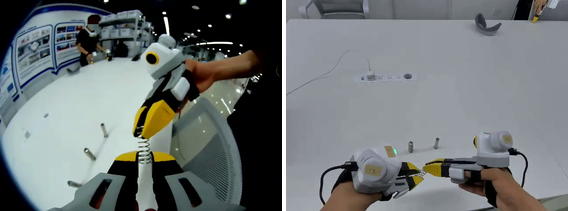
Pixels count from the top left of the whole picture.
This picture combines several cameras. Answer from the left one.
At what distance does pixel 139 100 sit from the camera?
0.46 meters

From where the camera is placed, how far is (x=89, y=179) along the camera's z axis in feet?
0.53

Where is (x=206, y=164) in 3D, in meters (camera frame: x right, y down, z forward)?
(0.158, 0.141, 0.158)

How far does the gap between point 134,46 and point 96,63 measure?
119.2 cm

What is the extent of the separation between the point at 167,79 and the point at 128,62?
1232 mm

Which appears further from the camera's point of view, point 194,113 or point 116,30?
point 116,30

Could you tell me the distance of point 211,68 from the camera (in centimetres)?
15.4

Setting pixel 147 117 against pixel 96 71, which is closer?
pixel 147 117

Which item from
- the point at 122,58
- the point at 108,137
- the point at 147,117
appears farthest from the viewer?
the point at 122,58

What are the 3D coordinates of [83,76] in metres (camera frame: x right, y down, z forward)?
(-0.556, -0.290, 0.715)

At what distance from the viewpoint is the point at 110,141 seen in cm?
26.9

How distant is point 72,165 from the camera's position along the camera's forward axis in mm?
177

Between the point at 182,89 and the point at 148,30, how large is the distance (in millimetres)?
3546

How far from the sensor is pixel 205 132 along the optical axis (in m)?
0.22

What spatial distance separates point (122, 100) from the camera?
1.477 ft

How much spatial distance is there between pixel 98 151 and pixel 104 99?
0.914ft

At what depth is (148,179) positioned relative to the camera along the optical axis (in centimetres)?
18.8
